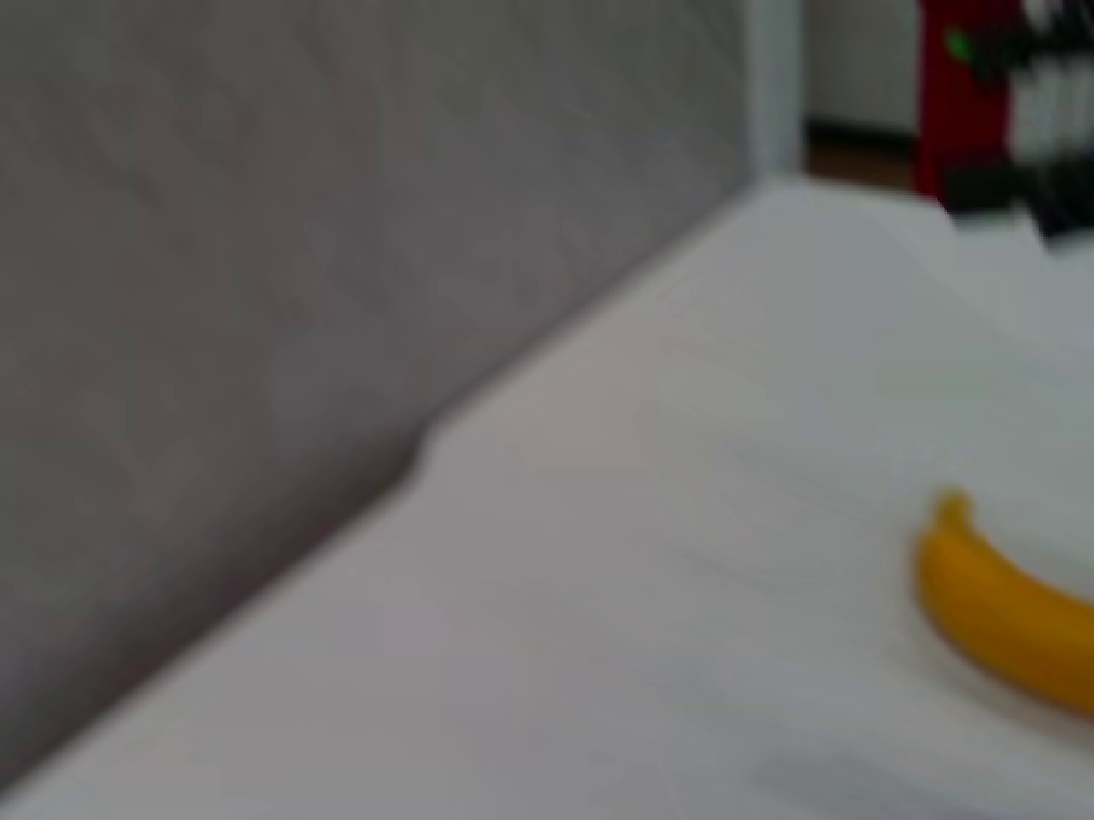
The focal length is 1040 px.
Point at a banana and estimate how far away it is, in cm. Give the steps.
Position in the image: (1016, 624)
Edge pixels: (972, 658), (1040, 581)
Size in pixels = √((1040 - 972)² + (658 - 581)²) = 103 px
Physical size ≈ 4.3 cm
Distance = focal length × physical size / size in pixels = 1040 × 4.3 / 103 = 43.4 cm
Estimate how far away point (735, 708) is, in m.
0.436
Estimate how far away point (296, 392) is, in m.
0.522
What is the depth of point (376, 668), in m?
0.484
